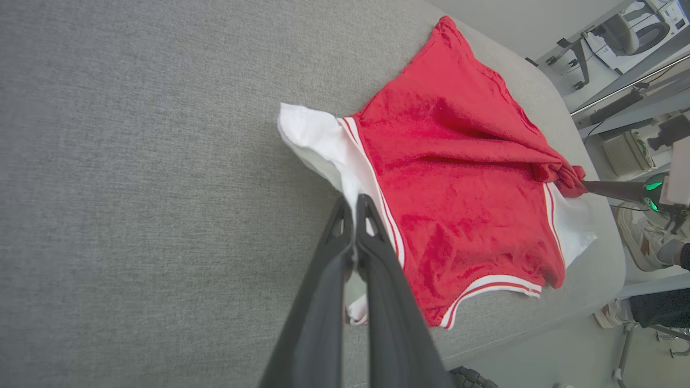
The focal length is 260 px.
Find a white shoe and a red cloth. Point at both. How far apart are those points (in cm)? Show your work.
White shoe: at (636, 224), depth ≈ 96.7 cm
Red cloth: at (461, 155), depth ≈ 26.2 cm
Gap in the image plane ≈ 103.9 cm
Depth gap = 96.7 − 26.2 = 70.5 cm
Total distance = √(gap in the image plane² + depth gap²) = √(103.9² + 70.5²) = 125.6 cm
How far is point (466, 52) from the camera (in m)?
0.358
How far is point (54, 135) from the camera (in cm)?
13.4
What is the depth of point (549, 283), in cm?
30.8
